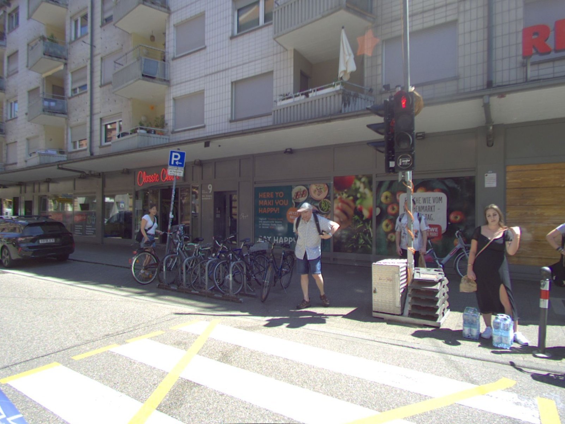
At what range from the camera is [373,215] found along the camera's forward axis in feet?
31.7

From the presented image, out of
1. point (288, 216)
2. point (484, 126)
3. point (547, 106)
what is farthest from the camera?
point (288, 216)

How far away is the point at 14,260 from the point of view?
10231mm

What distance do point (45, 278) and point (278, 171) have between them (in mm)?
7066

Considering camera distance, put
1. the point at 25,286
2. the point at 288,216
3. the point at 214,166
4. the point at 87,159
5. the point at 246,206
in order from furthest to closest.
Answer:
the point at 87,159 → the point at 214,166 → the point at 246,206 → the point at 288,216 → the point at 25,286

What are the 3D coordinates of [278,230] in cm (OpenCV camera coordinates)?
(-13, 56, 1124)

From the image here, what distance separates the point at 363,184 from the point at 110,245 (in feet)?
40.5

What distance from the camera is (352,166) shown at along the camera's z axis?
9.92 meters

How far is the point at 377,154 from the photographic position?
9533mm

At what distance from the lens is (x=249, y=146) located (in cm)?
1078

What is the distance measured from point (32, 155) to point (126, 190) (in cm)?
925

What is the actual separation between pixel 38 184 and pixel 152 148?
14010 millimetres

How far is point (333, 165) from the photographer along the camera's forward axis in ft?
33.6

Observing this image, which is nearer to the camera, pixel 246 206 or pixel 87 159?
pixel 246 206

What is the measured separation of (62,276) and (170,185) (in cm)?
599

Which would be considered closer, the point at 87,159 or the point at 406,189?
the point at 406,189

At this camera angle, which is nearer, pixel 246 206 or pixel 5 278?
pixel 5 278

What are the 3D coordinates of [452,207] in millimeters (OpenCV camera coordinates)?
(4000, -105, 8503)

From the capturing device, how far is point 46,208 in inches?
795

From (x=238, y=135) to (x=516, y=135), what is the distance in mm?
6557

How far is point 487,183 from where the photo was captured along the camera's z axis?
8.19 m

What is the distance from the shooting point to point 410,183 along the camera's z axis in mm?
9084

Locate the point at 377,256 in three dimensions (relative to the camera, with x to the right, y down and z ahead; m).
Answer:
(2.53, 1.14, 9.52)
